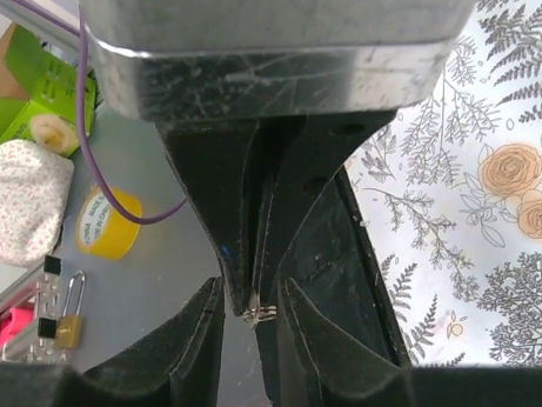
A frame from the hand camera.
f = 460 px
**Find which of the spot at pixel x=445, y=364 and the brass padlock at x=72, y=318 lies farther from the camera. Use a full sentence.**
Ranking the spot at pixel x=445, y=364 and the brass padlock at x=72, y=318 by depth, the farther comes out as the brass padlock at x=72, y=318.

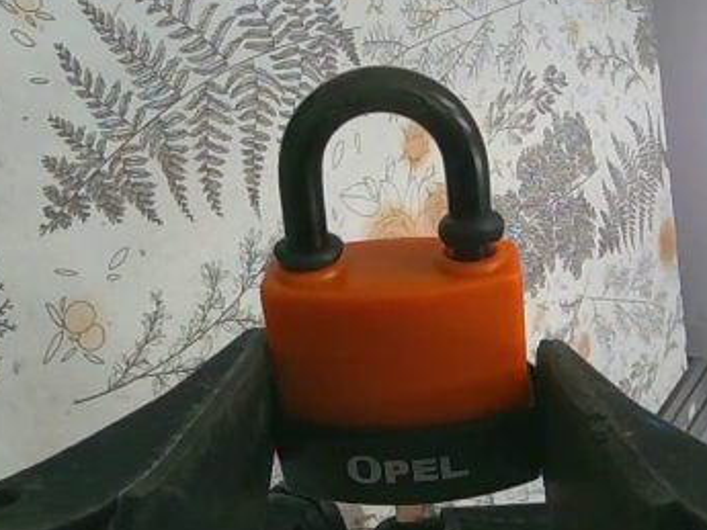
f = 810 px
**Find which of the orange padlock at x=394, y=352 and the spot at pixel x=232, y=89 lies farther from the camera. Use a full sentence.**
Ranking the orange padlock at x=394, y=352 and the spot at pixel x=232, y=89 by depth, the farther comes out as the spot at pixel x=232, y=89.

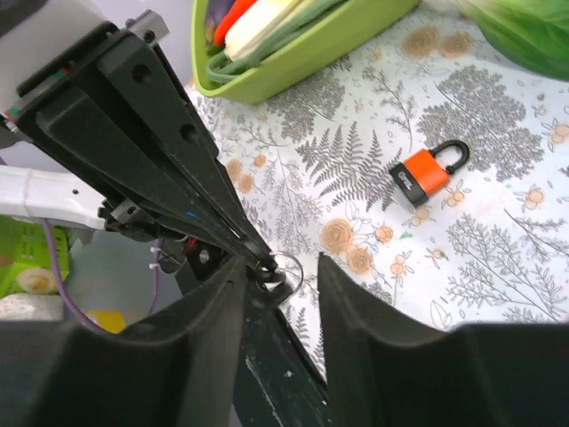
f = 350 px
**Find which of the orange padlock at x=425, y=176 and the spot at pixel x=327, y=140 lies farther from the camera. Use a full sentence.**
Ranking the orange padlock at x=425, y=176 and the spot at pixel x=327, y=140 by depth, the farther comes out as the spot at pixel x=327, y=140.

